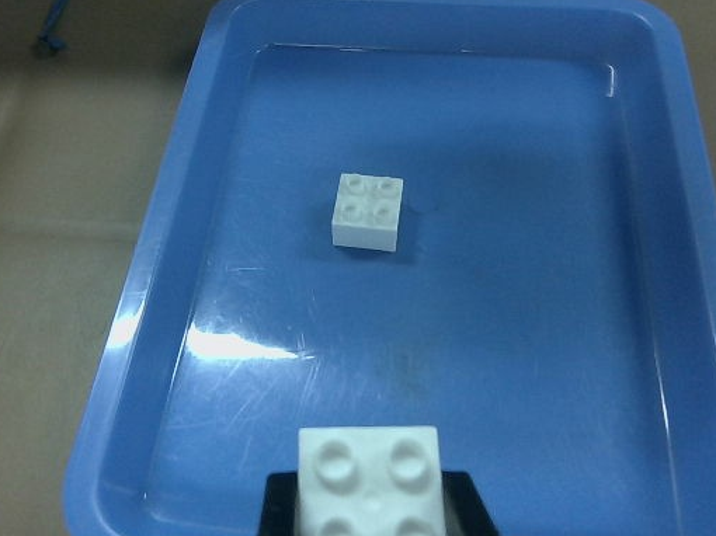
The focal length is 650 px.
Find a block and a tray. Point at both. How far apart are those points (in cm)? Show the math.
Block: at (371, 517), depth ~ 13.9 cm
Tray: at (549, 319), depth ~ 30.5 cm
Gap in the image plane ~ 10.0 cm
Depth gap = 30.5 - 13.9 = 16.6 cm
Total distance = sqrt(gap in the image plane**2 + depth gap**2) = sqrt(10.0**2 + 16.6**2) = 19.4 cm
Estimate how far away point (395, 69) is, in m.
0.394
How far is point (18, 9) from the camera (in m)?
0.447
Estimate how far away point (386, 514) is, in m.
0.139
